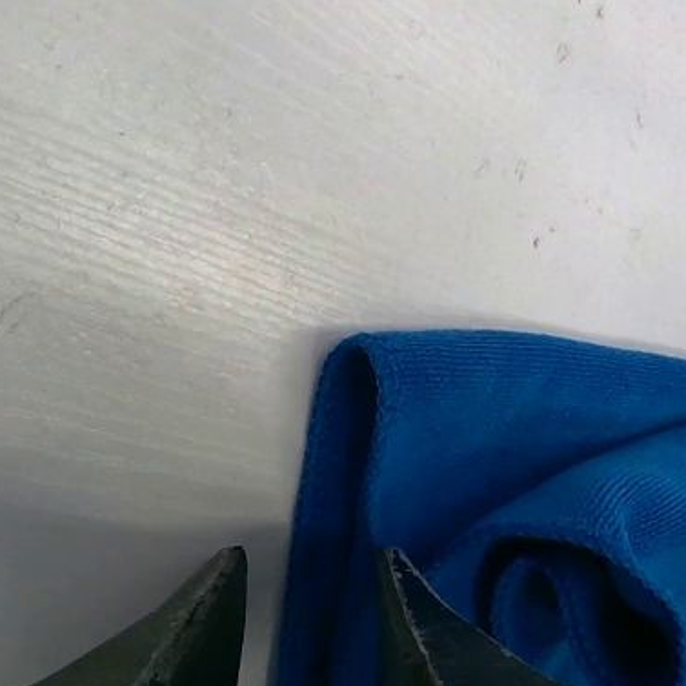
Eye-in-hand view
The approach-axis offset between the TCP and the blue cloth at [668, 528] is 16 millimeters.
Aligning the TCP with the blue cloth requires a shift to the right.
